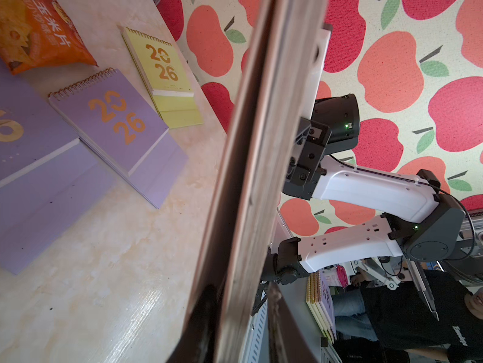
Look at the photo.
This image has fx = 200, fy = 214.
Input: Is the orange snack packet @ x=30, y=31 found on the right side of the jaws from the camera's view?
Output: no
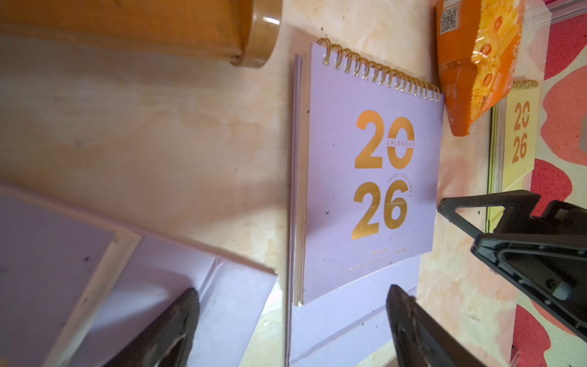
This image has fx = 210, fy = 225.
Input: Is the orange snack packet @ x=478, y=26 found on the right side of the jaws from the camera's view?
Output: yes
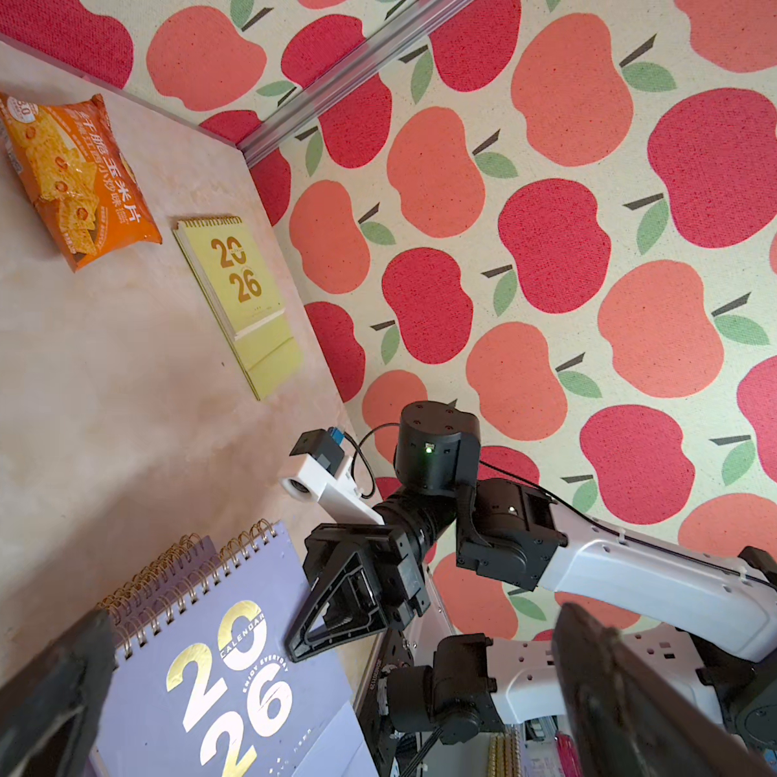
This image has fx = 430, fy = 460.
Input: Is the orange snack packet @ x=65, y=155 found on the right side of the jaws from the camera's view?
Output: no
